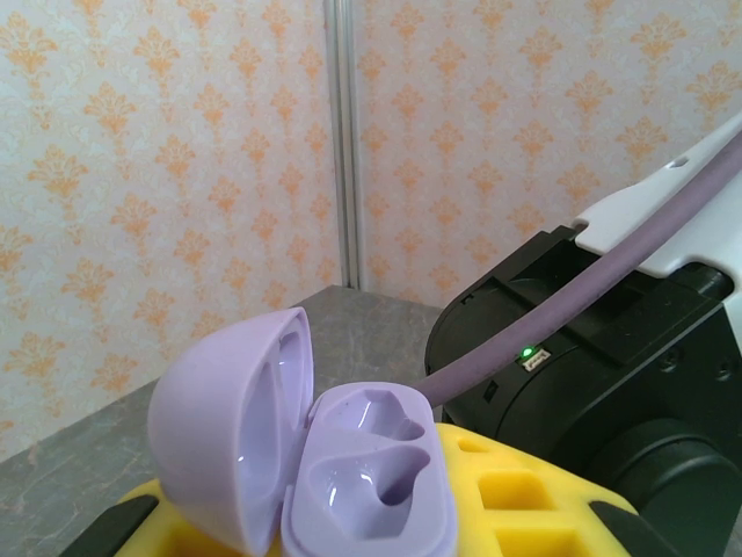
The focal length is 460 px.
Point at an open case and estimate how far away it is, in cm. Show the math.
Position in the image: (349, 465)
Edges: (148, 435), (436, 431)
Apparent size = √((436 − 148)² + (435 − 431)²) = 288 px
Actual size ≈ 4.1 cm
Distance = focal length × actual size / apparent size = 460 × 4.1 / 288 = 6.5 cm
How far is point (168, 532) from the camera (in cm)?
5.9
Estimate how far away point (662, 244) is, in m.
0.115
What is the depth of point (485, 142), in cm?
72.5
